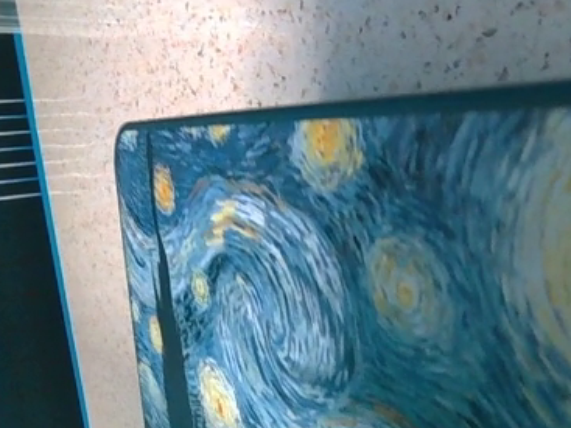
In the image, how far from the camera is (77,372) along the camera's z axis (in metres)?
0.689

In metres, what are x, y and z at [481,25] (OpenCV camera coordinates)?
(0.049, -0.047, 0.159)

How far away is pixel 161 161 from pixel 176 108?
0.186 meters

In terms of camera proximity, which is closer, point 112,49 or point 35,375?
point 112,49

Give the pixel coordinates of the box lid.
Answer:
(467, 316)

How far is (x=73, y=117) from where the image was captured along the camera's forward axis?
50.7 cm

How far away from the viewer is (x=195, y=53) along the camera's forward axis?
29.8 centimetres

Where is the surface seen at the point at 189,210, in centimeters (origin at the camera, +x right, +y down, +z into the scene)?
(-2.2, -0.1, 14.0)

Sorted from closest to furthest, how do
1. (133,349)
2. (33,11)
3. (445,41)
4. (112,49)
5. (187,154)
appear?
(187,154) → (445,41) → (112,49) → (133,349) → (33,11)

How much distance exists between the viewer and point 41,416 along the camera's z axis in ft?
2.233

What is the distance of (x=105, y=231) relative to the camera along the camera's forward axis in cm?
47.2

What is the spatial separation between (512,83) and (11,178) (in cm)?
65.8

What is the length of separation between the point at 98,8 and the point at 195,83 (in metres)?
0.156

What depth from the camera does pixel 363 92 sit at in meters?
0.200

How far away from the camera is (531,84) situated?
14.7 centimetres

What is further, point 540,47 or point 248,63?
point 248,63

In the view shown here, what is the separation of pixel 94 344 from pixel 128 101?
0.266 meters

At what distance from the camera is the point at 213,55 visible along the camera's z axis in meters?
0.283
